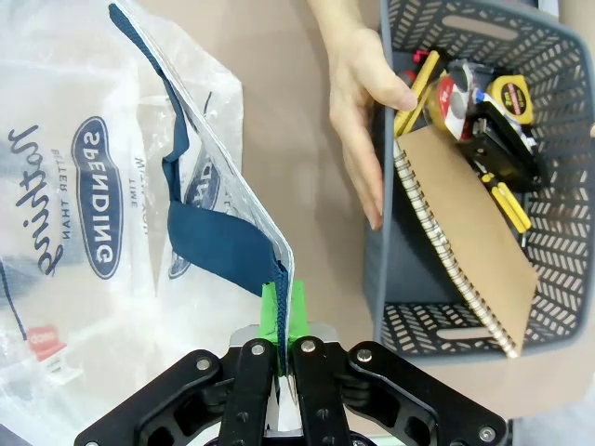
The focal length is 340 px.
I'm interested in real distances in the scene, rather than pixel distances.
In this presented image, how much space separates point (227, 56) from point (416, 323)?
0.363 metres

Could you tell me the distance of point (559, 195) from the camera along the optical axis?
0.277m

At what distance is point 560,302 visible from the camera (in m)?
0.268

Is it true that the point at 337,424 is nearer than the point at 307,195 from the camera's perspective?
Yes

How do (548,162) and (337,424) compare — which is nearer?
(337,424)

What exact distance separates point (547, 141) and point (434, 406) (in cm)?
35.2

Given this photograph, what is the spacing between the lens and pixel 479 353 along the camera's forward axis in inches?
9.70

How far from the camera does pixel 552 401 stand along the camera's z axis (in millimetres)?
380

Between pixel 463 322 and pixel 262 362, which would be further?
pixel 463 322

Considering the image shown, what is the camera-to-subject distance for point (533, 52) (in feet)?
0.847

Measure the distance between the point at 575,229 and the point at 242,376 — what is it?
1.096ft

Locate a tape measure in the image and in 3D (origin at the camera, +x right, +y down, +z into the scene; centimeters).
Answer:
(509, 93), at (24.0, -15.4, 30.6)

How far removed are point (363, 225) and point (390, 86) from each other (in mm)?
183

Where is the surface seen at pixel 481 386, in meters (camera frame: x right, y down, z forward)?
(0.250, 0.215, 0.377)

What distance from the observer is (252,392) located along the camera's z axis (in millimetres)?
83

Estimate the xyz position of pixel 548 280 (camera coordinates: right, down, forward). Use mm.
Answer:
(273, 55, 293)

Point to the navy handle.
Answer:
[214,242]

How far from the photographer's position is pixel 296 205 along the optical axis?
365mm

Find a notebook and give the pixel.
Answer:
(465, 232)

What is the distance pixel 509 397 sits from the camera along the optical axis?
0.378 m
